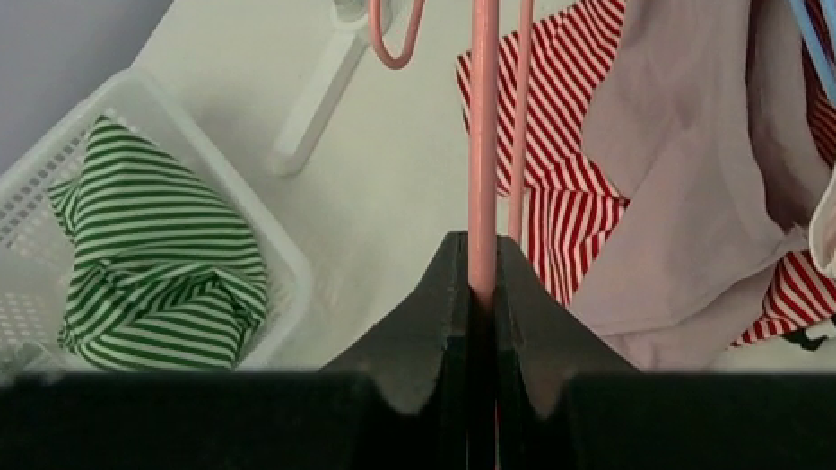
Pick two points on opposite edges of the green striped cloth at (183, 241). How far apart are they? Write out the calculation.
Physical span ≈ 14.4 cm
Endpoints: (73, 245), (254, 240)
Apparent span = √((254 - 73)² + (245 - 240)²) = 181 px
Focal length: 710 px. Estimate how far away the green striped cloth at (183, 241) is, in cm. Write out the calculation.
Distance from the camera = focal length · physical span / apparent span = 710 · 14.4 / 181 = 56.5 cm
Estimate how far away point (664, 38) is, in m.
0.537
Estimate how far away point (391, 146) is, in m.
0.646
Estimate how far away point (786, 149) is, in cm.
30.3
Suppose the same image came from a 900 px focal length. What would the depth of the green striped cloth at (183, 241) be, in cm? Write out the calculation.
Distance from the camera = focal length · physical span / apparent span = 900 · 14.4 / 181 = 71.6 cm
